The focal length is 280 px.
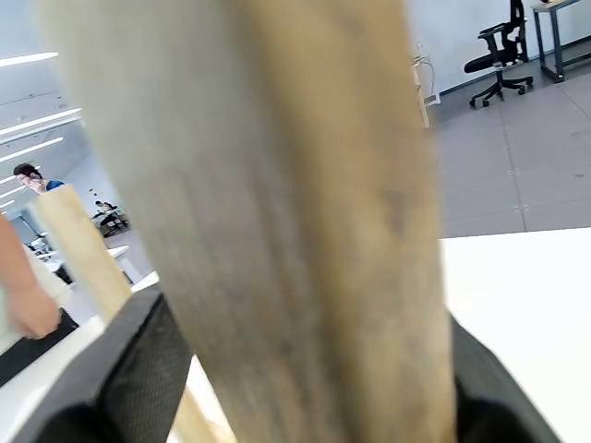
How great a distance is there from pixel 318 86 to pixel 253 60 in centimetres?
1.0

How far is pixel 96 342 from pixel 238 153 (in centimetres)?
5.1

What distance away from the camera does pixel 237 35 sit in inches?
1.57

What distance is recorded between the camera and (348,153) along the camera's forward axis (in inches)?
1.74

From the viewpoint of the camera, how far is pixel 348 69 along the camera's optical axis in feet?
0.140

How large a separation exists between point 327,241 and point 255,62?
0.094 ft

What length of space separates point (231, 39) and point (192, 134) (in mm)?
15

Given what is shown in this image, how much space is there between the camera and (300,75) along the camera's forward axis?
1.63 inches

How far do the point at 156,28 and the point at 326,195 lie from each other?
0.121 ft

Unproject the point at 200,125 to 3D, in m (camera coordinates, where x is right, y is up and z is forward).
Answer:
(-0.015, 0.020, 0.046)

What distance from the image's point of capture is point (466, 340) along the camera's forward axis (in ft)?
0.206

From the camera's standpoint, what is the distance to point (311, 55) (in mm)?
41

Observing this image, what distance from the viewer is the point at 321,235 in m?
0.045

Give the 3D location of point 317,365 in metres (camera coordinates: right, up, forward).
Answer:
(0.005, -0.023, 0.052)

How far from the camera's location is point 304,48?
41 mm

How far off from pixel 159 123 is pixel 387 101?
0.039m

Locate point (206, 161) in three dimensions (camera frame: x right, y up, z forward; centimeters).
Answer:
(-1.5, 1.5, 4.8)

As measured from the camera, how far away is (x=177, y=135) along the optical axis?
0.159 ft
